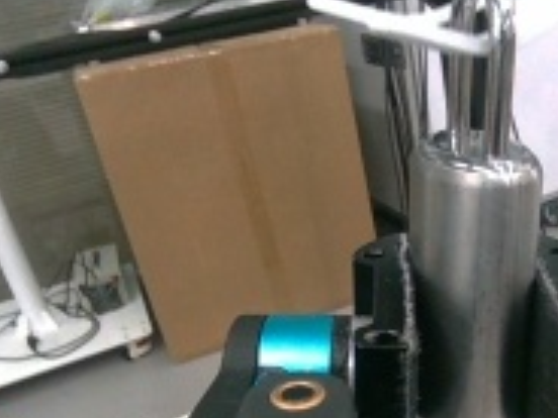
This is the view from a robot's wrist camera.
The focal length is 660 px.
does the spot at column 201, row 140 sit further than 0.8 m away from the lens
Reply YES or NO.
YES

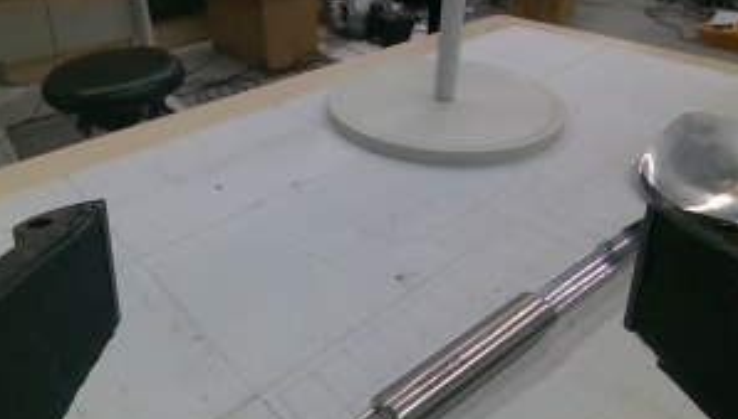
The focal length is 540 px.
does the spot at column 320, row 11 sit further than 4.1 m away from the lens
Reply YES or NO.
NO

